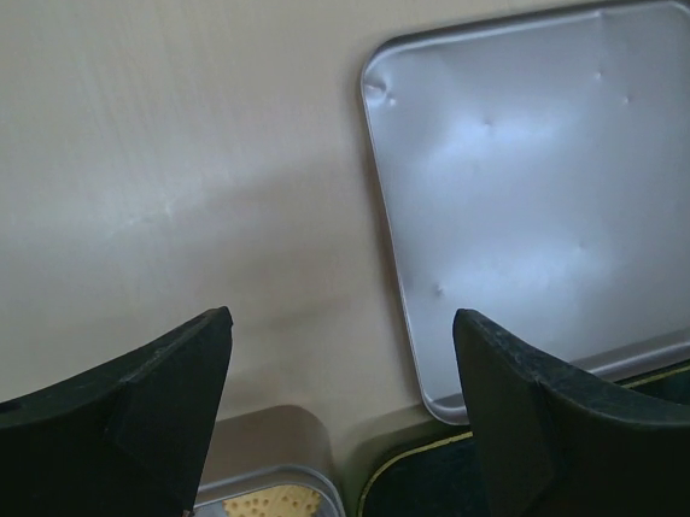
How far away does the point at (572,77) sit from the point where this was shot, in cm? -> About 22.2 cm.
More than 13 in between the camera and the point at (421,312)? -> No.
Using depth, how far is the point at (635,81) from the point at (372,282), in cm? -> About 16.3 cm.
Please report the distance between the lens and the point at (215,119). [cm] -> About 20.5 cm.
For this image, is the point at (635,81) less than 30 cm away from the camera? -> Yes.
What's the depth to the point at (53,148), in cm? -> About 19.7 cm.
